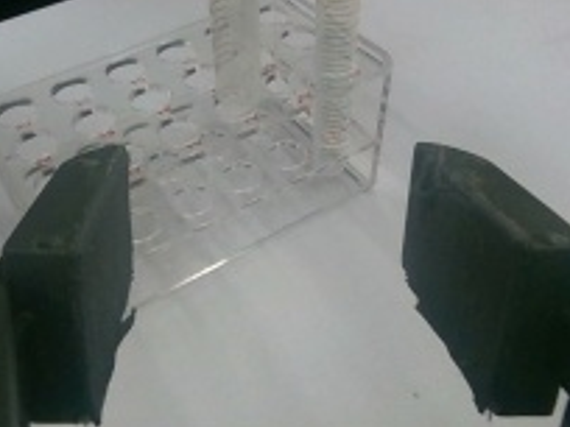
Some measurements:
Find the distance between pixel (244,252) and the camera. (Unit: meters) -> Around 0.269 m
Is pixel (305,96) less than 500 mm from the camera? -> Yep
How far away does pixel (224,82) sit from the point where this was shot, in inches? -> Around 8.1 in
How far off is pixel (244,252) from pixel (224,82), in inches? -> Around 3.5 in
